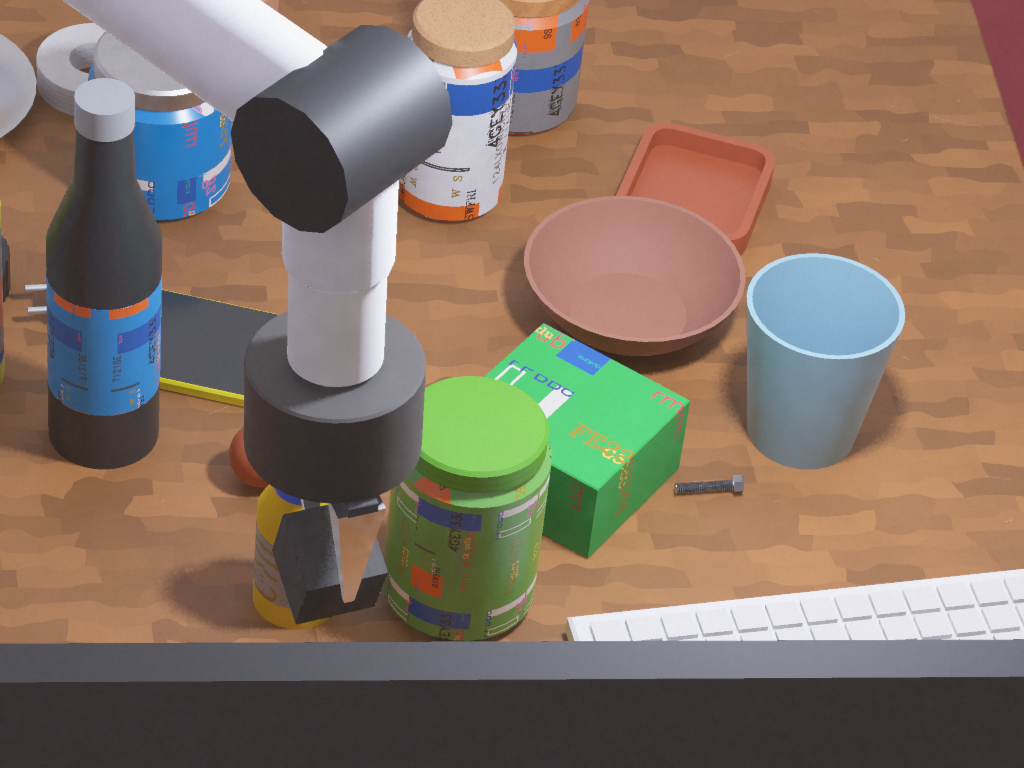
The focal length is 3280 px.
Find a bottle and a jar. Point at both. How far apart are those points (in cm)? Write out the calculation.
Bottle: pixel (104, 293), depth ≈ 168.7 cm
Jar: pixel (470, 512), depth ≈ 163.1 cm
Offset across the image ≈ 21.9 cm
Depth offset = 168.7 - 163.1 = 5.6 cm
Total distance = sqrt(offset across the image^2 + depth offset^2) = sqrt(21.9^2 + 5.6^2) = 22.6 cm
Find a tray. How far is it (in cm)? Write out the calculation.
Pixel: (703, 176)
Edges: (637, 150), (762, 206)
Span in pixels = sqrt((762 - 637)^2 + (206 - 150)^2) = 137 px
True span ≈ 8.6 cm
Distance = focal length * true span / span in pixels = 3280 * 8.6 / 137 = 205.9 cm
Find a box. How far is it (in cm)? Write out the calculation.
Pixel: (596, 434)
Edges: (507, 355), (647, 498)
Span in pixels = sqrt((647 - 507)^2 + (498 - 355)^2) = 200 px
True span ≈ 10.9 cm
Distance = focal length * true span / span in pixels = 3280 * 10.9 / 200 = 178.8 cm
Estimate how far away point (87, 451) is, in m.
1.76
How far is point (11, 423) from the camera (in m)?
1.79
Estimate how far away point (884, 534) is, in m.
1.79
